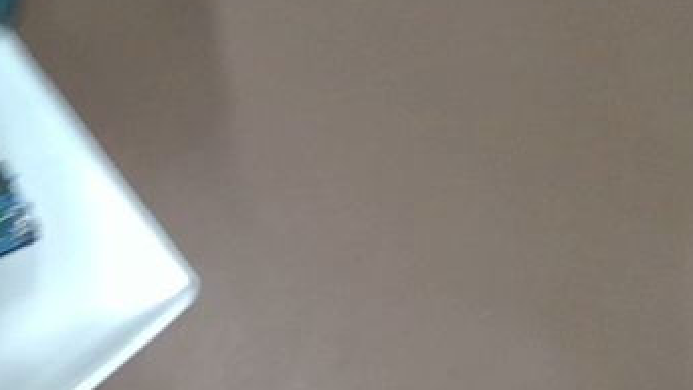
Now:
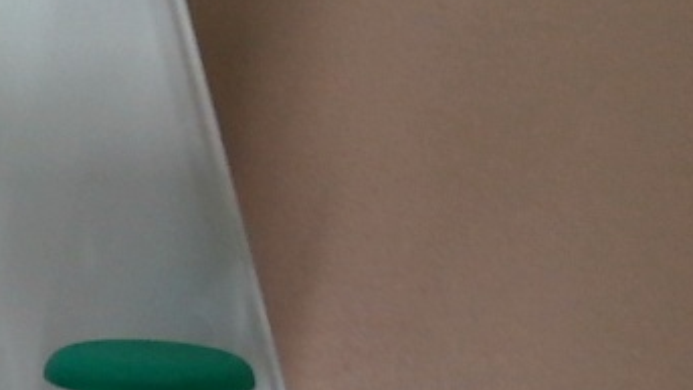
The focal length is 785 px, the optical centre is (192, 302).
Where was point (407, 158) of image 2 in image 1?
[93, 13]
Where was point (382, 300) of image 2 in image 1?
[111, 87]
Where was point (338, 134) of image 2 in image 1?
[54, 15]
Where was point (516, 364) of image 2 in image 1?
[189, 93]
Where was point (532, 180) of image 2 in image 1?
[158, 1]
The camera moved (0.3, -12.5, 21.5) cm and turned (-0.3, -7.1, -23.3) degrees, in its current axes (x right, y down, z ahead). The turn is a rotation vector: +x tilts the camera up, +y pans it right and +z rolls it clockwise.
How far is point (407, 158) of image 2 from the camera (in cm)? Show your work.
Same point in image 1: (93, 13)
Lens distortion: small
Without the rotation = (93, 13) rotated by (0.3, 7.1, 23.3) degrees = (311, 12)
Disparity in y = 12 - 158 = -146 px
Pixels from centre = 12 - 302 = -290 px
Depth = (focal length · move down - pixels from centre · move ahead) / disparity = (785 · (-12.5) - (-290) · 21.5) / (-146) = (-9812.5 - (-6235)) / (-146) = -3577.5 / (-146) = 24.5 cm
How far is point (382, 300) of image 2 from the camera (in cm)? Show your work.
Same point in image 1: (111, 87)
Lens distortion: small
Without the rotation = (111, 87) rotated by (0.3, 7.1, 23.3) degrees = (299, 87)
Disparity in y = 87 - 300 = -213 px
Pixels from centre = 87 - 302 = -215 px
Depth = (focal length · move down - pixels from centre · move ahead) / disparity = (785 · (-12.5) - (-215) · 21.5) / (-213) = (-9812.5 - (-4622.5)) / (-213) = -5190 / (-213) = 24.4 cm
